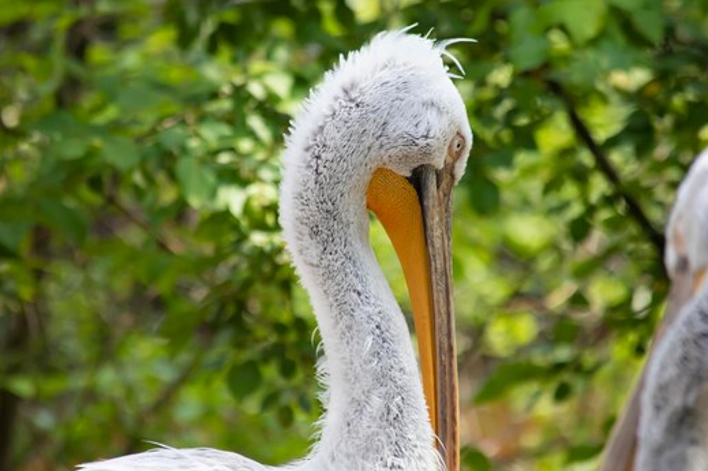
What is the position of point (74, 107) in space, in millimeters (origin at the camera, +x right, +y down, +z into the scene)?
(-1011, -464, 9968)

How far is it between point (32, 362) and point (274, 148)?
14.1ft

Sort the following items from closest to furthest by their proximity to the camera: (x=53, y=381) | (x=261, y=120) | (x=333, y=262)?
(x=333, y=262)
(x=261, y=120)
(x=53, y=381)

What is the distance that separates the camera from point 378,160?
681 centimetres

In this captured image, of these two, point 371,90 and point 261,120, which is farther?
point 261,120

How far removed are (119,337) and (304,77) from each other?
14.6ft

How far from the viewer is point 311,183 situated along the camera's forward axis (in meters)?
6.74

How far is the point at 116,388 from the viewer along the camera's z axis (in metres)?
12.4

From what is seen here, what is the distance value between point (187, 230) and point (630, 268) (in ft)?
5.68

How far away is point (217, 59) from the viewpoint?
10777mm

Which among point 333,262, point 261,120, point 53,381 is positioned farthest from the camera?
point 53,381

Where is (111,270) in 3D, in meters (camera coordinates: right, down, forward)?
(-0.93, 0.14, 10.56)

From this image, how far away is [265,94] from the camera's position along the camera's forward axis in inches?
354

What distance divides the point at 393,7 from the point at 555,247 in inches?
61.4

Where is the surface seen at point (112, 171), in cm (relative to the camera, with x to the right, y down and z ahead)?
(-81, -21, 923)

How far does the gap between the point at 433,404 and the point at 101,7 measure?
363cm

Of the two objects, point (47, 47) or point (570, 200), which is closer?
point (570, 200)

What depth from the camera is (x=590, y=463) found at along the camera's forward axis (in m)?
9.92

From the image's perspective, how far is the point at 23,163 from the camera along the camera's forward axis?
978 centimetres

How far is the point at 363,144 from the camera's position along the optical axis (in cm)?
675

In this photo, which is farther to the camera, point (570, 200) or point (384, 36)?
point (570, 200)

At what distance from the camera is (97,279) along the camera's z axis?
13.3 metres

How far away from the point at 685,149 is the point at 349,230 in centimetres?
269
